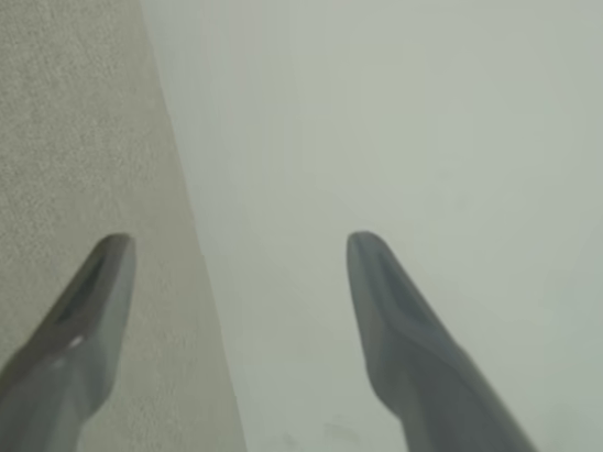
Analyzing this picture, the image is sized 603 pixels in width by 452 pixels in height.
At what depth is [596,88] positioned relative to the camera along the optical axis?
1.996 feet

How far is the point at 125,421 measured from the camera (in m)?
0.27

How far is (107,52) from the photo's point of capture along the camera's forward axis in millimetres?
279

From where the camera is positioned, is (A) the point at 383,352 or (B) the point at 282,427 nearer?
(A) the point at 383,352

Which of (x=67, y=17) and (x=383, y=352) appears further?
(x=67, y=17)

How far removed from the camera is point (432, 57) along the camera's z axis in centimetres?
59.9

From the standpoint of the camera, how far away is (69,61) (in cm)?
24.0

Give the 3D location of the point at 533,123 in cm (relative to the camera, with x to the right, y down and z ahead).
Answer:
(26.4, -11.8, 63.1)

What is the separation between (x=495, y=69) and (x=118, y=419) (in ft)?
1.74

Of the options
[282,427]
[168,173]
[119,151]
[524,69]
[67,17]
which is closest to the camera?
[67,17]

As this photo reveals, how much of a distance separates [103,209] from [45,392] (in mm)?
206

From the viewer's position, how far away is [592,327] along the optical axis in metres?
0.77

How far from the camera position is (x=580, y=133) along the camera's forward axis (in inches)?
25.05

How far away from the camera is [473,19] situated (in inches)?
22.68

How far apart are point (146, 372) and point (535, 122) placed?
0.53 metres

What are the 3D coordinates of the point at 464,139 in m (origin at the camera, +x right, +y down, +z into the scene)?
(0.190, -0.102, 0.644)

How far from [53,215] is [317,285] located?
56.8 centimetres

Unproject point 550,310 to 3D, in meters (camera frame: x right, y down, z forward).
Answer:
(0.340, 0.116, 0.763)

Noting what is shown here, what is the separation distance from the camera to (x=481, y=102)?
0.62 m

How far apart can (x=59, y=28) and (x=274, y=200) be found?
0.47 m

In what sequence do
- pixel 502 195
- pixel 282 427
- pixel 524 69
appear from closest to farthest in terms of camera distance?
pixel 524 69 → pixel 502 195 → pixel 282 427

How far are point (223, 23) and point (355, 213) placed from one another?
28.5cm
